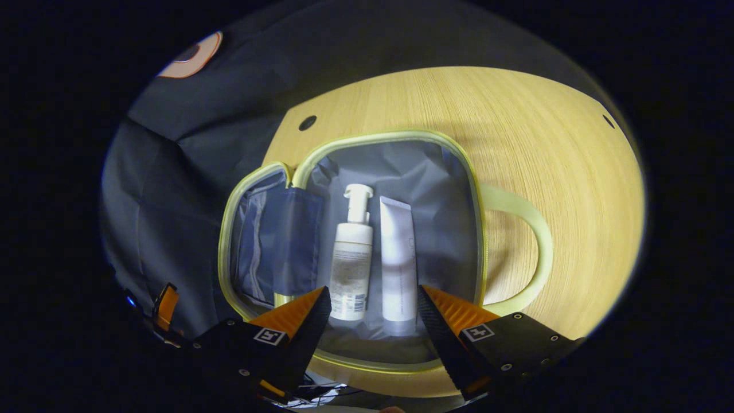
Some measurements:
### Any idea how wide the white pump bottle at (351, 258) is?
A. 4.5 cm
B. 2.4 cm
A

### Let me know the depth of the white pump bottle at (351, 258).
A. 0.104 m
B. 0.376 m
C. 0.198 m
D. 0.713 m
C

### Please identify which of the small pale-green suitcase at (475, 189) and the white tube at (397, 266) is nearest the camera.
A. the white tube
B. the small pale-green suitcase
B

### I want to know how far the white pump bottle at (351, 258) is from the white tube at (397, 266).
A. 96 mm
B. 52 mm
B

